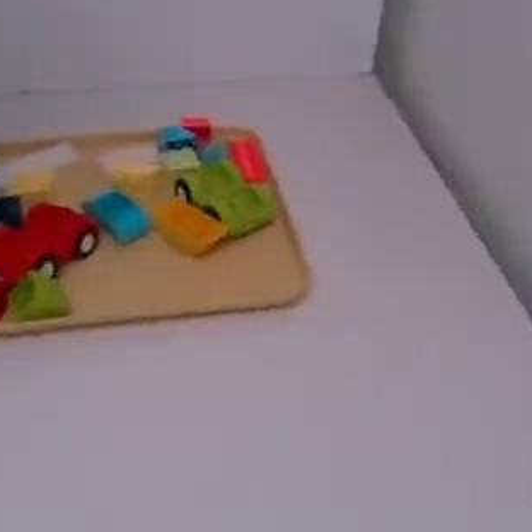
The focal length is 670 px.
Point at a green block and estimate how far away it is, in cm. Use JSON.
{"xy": [38, 297], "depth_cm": 50.6}
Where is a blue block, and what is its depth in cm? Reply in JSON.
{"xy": [113, 208], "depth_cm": 60.0}
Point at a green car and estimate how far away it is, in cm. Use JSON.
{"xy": [212, 186], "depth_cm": 62.3}
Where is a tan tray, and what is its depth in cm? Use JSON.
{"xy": [144, 280], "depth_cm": 55.9}
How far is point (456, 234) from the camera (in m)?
0.617
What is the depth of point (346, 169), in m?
0.697
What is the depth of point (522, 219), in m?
0.585
